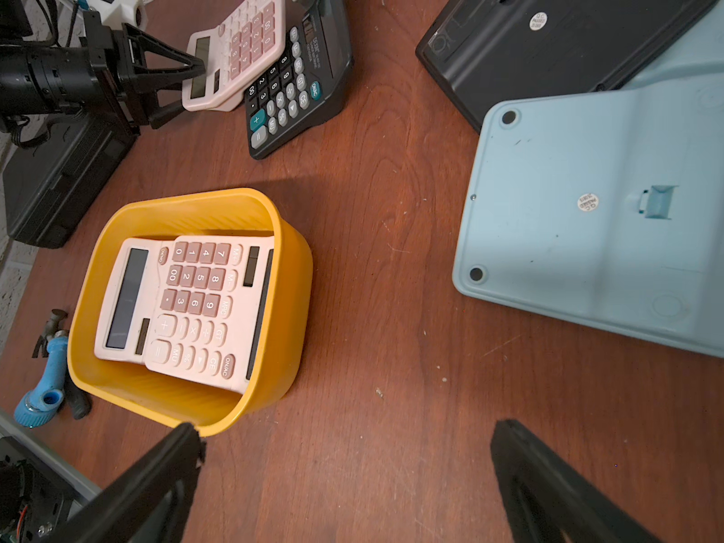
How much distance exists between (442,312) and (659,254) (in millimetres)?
110

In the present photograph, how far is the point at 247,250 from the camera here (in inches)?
10.17

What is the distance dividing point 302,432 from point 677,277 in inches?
9.24

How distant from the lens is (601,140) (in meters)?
0.16

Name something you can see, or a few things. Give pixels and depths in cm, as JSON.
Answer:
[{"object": "black face-down calculator", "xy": [540, 42], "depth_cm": 19.0}, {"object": "shallow yellow plastic storage box", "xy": [192, 197], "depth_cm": 24.5}, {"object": "black plastic calculator", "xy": [290, 93], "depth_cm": 29.0}, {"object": "pale pink plastic calculator", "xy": [234, 52], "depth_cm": 32.3}, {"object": "flat black plastic case", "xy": [56, 183], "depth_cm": 41.4}]

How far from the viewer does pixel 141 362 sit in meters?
0.28

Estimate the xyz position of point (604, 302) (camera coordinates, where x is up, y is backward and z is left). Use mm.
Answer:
(-14, -155, -119)

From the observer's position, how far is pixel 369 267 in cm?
24.2

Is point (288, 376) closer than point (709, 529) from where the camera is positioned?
No

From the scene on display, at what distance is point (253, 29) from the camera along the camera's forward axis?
12.38 inches

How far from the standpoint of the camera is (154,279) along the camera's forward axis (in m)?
0.29

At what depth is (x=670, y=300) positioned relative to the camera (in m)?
0.14

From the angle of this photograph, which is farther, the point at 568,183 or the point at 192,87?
the point at 192,87

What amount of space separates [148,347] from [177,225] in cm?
11.1

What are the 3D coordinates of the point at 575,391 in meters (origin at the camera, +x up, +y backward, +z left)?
(-0.062, -0.175, -0.118)

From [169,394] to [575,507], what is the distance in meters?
0.28

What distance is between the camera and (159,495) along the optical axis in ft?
0.23
